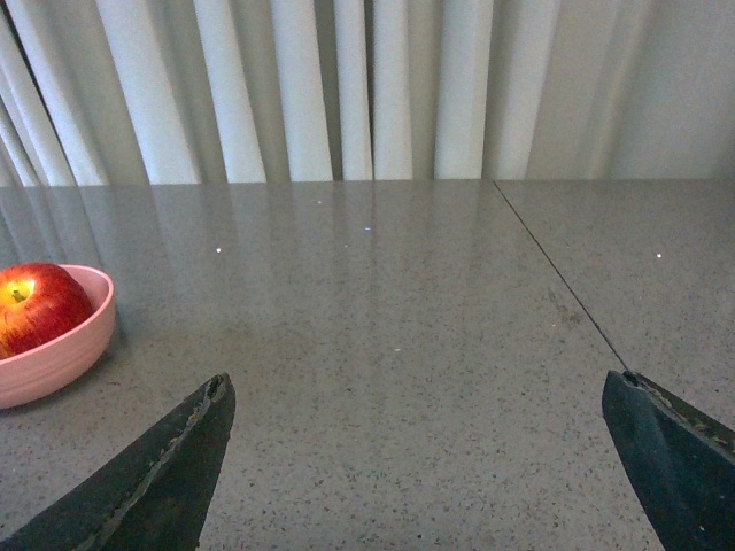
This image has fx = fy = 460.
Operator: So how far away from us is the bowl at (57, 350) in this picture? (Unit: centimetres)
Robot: 28.6 cm from the camera.
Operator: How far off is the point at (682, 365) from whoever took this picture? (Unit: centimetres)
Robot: It's 34.2 cm away.
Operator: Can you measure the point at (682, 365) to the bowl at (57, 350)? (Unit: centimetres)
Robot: Around 43.7 cm, point to point.
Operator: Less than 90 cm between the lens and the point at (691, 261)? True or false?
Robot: True.
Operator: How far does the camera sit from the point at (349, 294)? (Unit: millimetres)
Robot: That's 435 mm.
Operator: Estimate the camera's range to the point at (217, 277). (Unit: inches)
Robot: Around 18.5 in.
